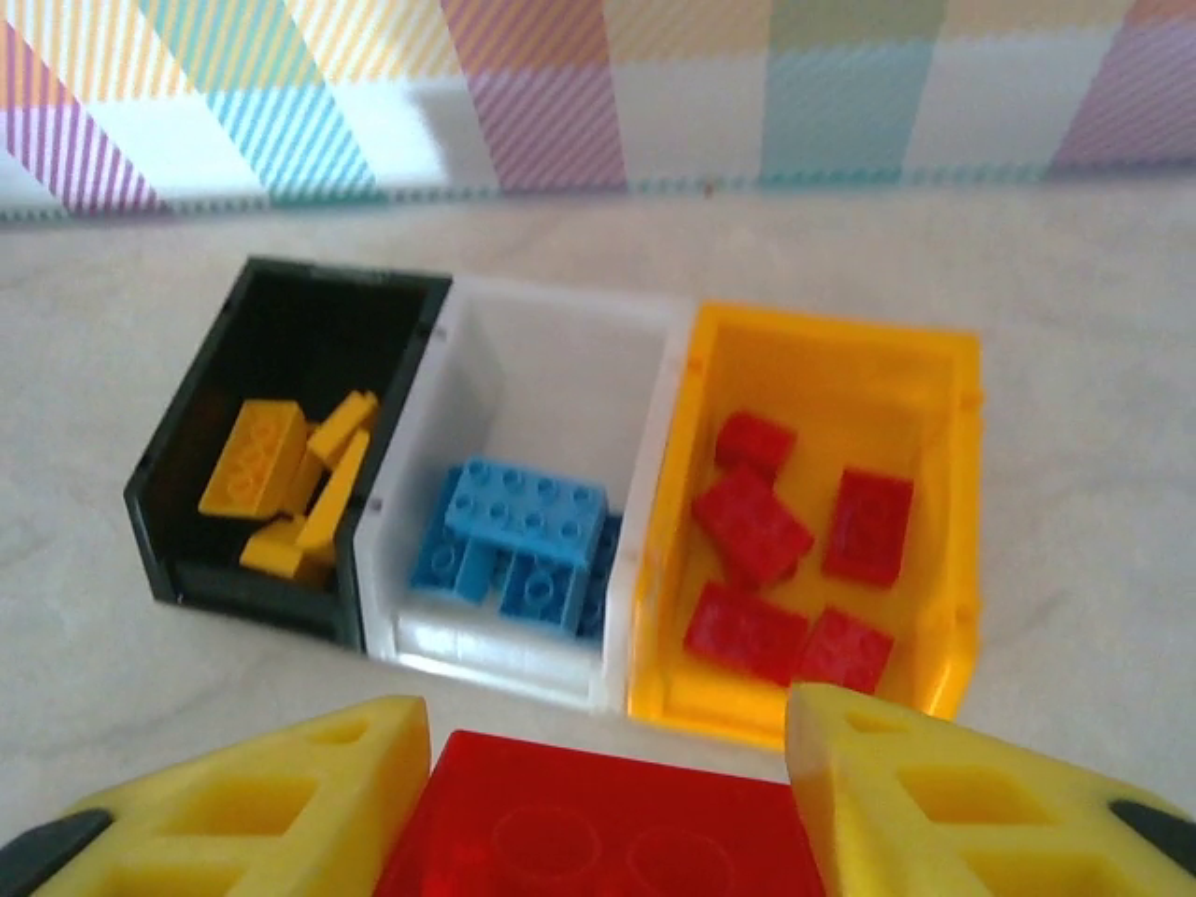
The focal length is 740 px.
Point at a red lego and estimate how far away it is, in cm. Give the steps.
Position in the image: (598, 832)
Edges: (413, 813), (797, 813)
Apparent span = 797 - 413 = 384 px
True span: about 4.4 cm
Depth = focal length * true span / apparent span = 740 * 4.4 / 384 = 8.5 cm
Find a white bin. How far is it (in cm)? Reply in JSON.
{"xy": [542, 309], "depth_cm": 35.5}
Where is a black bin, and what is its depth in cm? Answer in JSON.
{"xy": [299, 309], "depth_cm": 40.1}
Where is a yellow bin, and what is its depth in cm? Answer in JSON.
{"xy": [841, 337], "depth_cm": 32.0}
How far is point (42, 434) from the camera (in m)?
0.46
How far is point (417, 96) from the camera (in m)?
0.44
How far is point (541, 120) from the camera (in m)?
0.45
